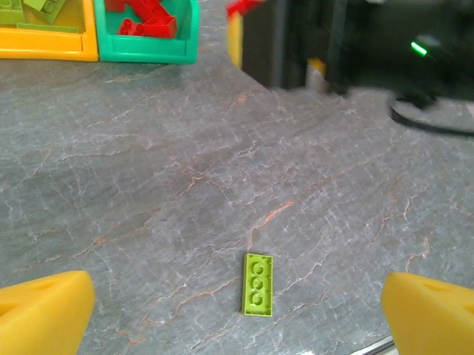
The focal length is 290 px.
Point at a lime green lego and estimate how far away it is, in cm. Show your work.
Position in the image: (257, 297)
Edges: (257, 254), (257, 315)
Size in the image = 315 − 254 = 61 px
Actual size ≈ 6.4 cm
Distance = focal length × actual size / size in the image = 290 × 6.4 / 61 = 30.4 cm
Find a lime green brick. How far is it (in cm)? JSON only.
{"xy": [12, 15], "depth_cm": 33.2}
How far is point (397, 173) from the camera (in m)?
0.484
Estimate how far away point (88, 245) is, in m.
0.289
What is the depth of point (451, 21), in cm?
14.5
